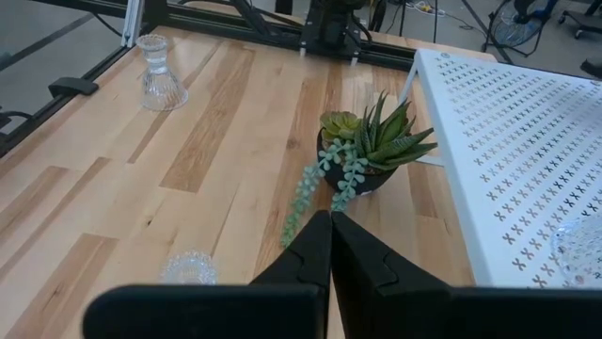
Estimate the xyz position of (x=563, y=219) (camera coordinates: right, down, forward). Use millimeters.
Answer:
(166, 30, 192)

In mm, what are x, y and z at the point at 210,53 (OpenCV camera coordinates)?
(-172, -223, 574)

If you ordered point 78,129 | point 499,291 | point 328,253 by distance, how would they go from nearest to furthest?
1. point 499,291
2. point 328,253
3. point 78,129

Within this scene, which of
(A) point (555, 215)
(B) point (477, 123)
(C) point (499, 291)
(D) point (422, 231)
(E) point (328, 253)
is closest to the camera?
(C) point (499, 291)

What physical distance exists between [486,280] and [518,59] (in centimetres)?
336.1

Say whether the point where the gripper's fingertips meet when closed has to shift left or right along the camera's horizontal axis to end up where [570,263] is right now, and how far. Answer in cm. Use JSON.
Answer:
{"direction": "right", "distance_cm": 13.8}

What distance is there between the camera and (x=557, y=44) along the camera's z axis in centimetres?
305.4

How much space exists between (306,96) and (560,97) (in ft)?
1.092

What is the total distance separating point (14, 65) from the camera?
174.5cm

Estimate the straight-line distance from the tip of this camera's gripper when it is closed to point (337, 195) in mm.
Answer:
233

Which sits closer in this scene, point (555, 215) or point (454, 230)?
point (555, 215)

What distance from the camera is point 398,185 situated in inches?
15.96

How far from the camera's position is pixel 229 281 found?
29.0 centimetres

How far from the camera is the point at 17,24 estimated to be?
2033 mm

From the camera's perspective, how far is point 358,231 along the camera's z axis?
87mm

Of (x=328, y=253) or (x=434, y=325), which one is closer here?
(x=434, y=325)

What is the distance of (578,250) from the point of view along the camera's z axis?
0.576ft

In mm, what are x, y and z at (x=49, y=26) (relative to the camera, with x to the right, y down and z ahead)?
(-1719, -988, 2075)

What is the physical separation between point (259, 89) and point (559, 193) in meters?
0.421

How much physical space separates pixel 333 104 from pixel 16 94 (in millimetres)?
1883

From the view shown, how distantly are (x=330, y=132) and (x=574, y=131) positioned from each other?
0.223 metres

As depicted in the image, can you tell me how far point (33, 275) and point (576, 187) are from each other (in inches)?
17.43

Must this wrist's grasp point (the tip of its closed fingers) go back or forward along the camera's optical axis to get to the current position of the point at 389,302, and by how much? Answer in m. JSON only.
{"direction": "back", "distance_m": 0.057}

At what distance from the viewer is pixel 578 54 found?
2948 mm

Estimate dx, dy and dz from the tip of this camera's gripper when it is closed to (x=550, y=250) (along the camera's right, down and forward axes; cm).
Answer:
(13.2, 2.6, 6.5)

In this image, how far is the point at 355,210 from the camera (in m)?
0.368

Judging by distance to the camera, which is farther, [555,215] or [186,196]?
[186,196]
